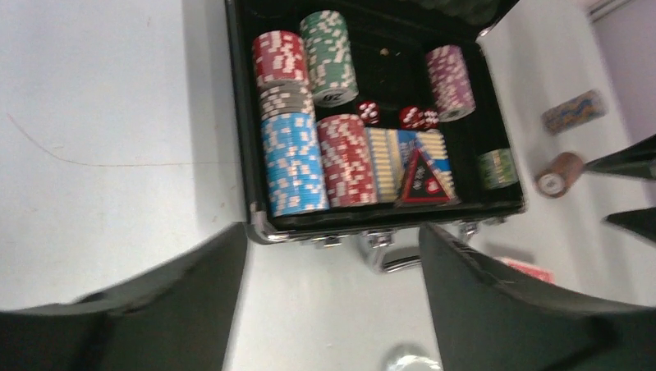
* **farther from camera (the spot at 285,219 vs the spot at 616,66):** The spot at 616,66.
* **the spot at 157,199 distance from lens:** 230 millimeters.
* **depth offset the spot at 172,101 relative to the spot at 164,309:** 175 millimeters.
